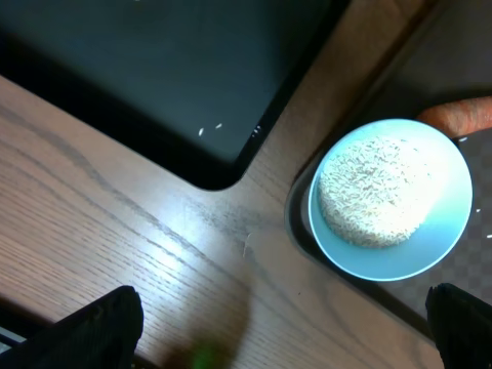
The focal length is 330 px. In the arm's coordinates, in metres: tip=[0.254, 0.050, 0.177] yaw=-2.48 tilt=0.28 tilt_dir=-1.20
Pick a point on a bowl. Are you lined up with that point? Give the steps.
Bowl: pixel (393, 262)
Going straight down, the gripper lands at: (263, 184)
Offset right in the image ≈ 0.102 m
Offset up in the image ≈ -0.058 m
Image right, in the arm's axes = (cos(yaw), sin(yaw)) = (cos(-2.48), sin(-2.48)) = (-0.789, -0.614)
Image up, in the arm's axes = (-sin(yaw), cos(yaw)) = (0.614, -0.789)
Move = offset right × image right + offset up × image up = 0.102 × (-0.789, -0.614) + (-0.058) × (0.614, -0.789) = (-0.116, -0.017) m
New position = tip + move = (0.254, 0.050) + (-0.116, -0.017) = (0.138, 0.033) m
Distance to move = √((-0.116)² + (-0.017)²) = 0.117 m
Lined up (within 0.02 m)? 0.117 ≥ 0.02, so no
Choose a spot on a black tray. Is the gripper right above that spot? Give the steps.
Black tray: pixel (488, 47)
Going straight down, the gripper lands at: (263, 184)
Offset right in the image ≈ 0.180 m
Offset up in the image ≈ 0.112 m
Image right, in the arm's axes = (cos(yaw), sin(yaw)) = (cos(-2.48), sin(-2.48)) = (-0.789, -0.614)
Image up, in the arm's axes = (-sin(yaw), cos(yaw)) = (0.614, -0.789)
Move = offset right × image right + offset up × image up = 0.180 × (-0.789, -0.614) + 0.112 × (0.614, -0.789) = (-0.073, -0.199) m
New position = tip + move = (0.254, 0.050) + (-0.073, -0.199) = (0.181, -0.149) m
Distance to move = √((-0.073)² + (-0.199)²) = 0.212 m
Lined up (within 0.02 m)? 0.212 ≥ 0.02, so no
